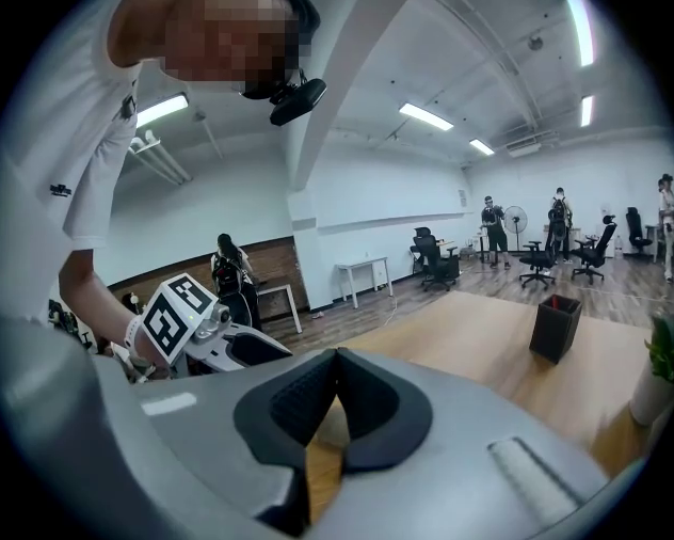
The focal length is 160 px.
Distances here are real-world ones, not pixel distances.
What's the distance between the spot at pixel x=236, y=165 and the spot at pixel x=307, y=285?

Around 2.40 m.

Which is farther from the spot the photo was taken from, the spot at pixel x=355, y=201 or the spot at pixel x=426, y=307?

The spot at pixel x=355, y=201.

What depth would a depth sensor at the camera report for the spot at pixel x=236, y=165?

Around 2.17 m.

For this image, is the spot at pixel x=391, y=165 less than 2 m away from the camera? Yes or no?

No.

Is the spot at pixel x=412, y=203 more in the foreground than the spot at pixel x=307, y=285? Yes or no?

No.

